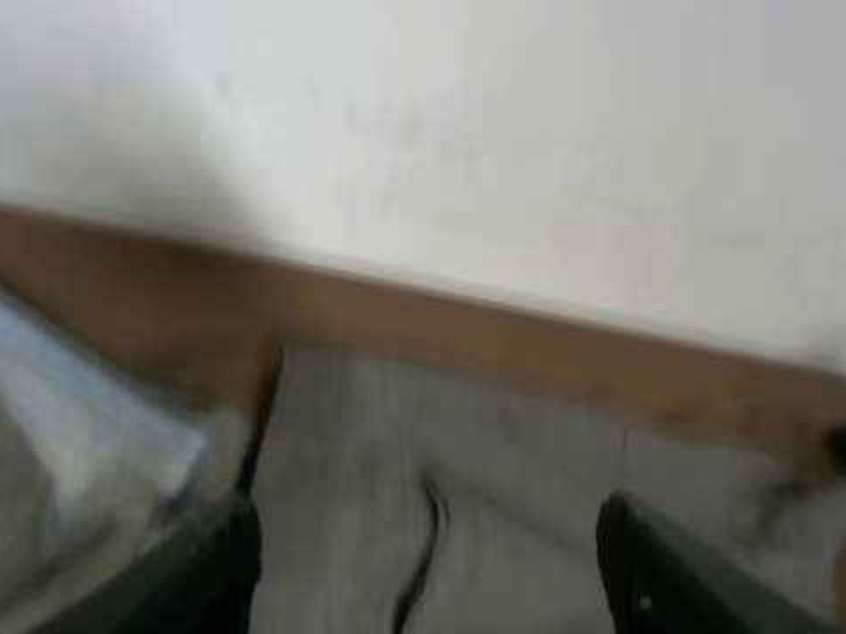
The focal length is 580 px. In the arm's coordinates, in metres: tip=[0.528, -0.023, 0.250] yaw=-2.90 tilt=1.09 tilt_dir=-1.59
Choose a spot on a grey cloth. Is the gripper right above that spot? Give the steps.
Grey cloth: at (423, 460)
Going straight down, the gripper lands at: (200, 630)
Offset right in the image ≈ 0.121 m
Offset up in the image ≈ 0.108 m
Image right, in the arm's axes = (cos(yaw), sin(yaw)) = (cos(-2.90), sin(-2.90)) = (-0.971, -0.239)
Image up, in the arm's axes = (-sin(yaw), cos(yaw)) = (0.239, -0.971)
Move = offset right × image right + offset up × image up = 0.121 × (-0.971, -0.239) + 0.108 × (0.239, -0.971) = (-0.092, -0.134) m
Goal = tip + move = (0.528, -0.023) + (-0.092, -0.134) = (0.436, -0.157) m
Distance to move = √((-0.092)² + (-0.134)²) = 0.163 m
Lined up (within 0.02 m)? 0.163 ≥ 0.02, so no
